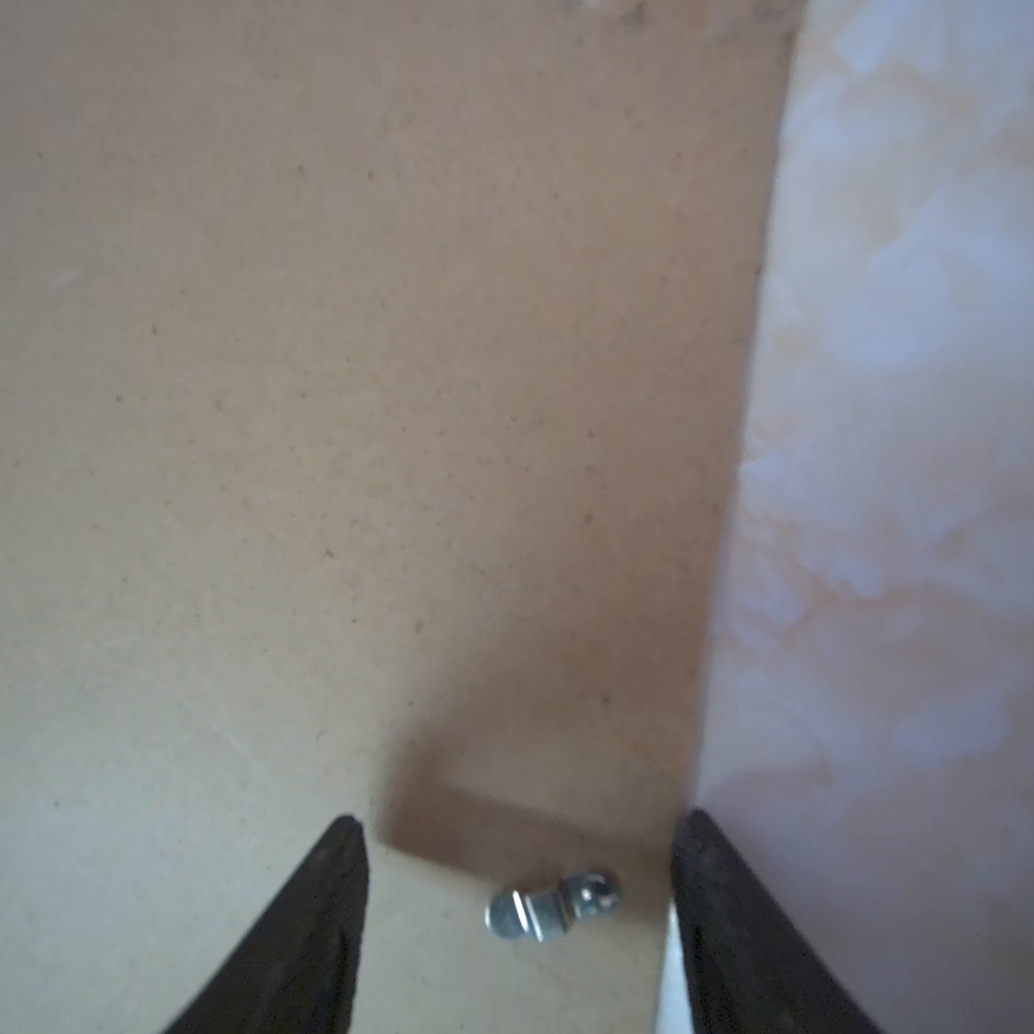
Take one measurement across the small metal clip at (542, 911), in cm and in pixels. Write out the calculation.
Real span ~ 2.4 cm
Endpoints: (487, 926), (621, 891)
Span in the image = sqrt((621 - 487)**2 + (926 - 891)**2) = 138 px
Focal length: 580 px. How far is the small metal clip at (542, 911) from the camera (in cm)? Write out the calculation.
Distance from the camera = focal length * real span / span in the image = 580 * 2.4 / 138 = 10.1 cm
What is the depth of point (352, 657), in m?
0.103
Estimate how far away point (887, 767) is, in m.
0.082
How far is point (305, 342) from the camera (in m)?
0.102
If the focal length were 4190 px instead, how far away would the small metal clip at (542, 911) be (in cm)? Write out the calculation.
Distance from the camera = focal length * real span / span in the image = 4190 * 2.4 / 138 = 72.9 cm
